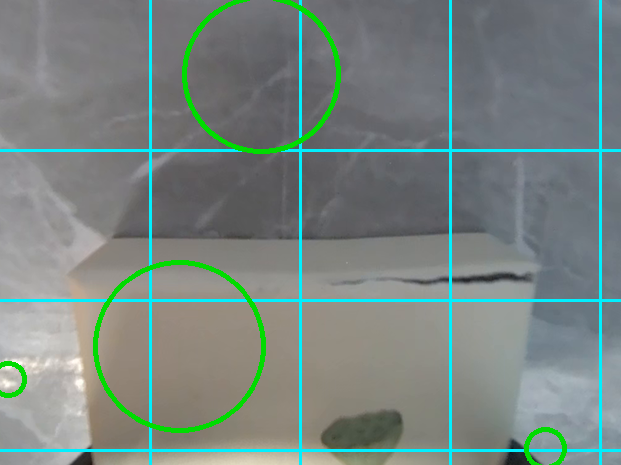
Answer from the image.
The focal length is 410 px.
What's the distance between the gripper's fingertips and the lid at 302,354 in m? ~0.03 m
